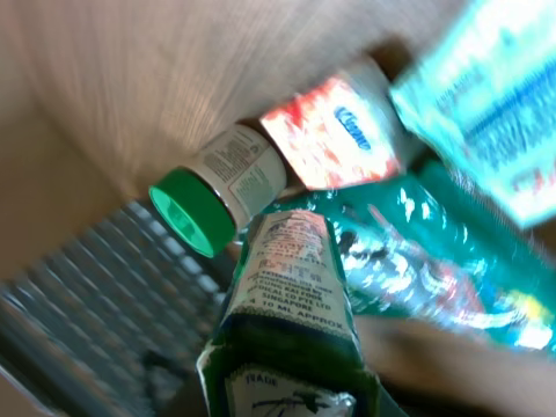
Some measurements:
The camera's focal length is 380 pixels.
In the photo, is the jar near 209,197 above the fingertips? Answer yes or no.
Yes

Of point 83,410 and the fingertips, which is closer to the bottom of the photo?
Point 83,410

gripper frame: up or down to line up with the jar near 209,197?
Down

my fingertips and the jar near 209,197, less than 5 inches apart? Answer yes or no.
No

